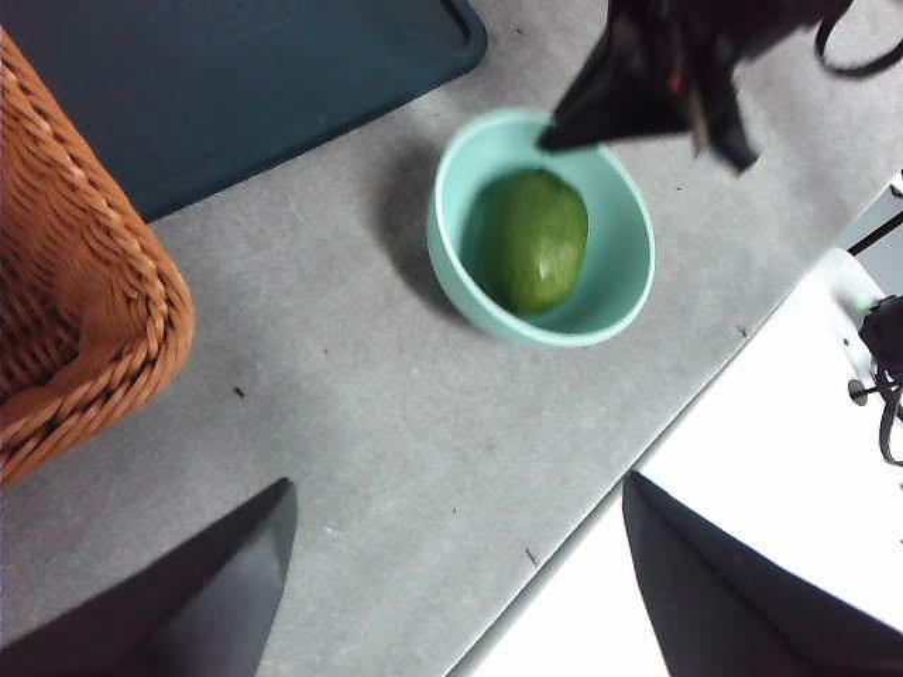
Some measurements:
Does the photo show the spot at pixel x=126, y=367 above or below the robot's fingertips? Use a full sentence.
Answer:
In the photo, the spot at pixel x=126, y=367 is above the robot's fingertips.
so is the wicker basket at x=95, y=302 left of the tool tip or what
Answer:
yes
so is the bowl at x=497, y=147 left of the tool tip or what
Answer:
no
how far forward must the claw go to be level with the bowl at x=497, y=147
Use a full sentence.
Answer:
The fingertips would draw level with the bowl at x=497, y=147 after a forward move of 0.234 metres.
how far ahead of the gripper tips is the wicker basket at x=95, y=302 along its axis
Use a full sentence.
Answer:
To be level with the wicker basket at x=95, y=302, the gripper must still advance 0.126 metres.
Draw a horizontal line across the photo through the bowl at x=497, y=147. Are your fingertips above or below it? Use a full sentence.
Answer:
In the photo, the fingertips are below the bowl at x=497, y=147.
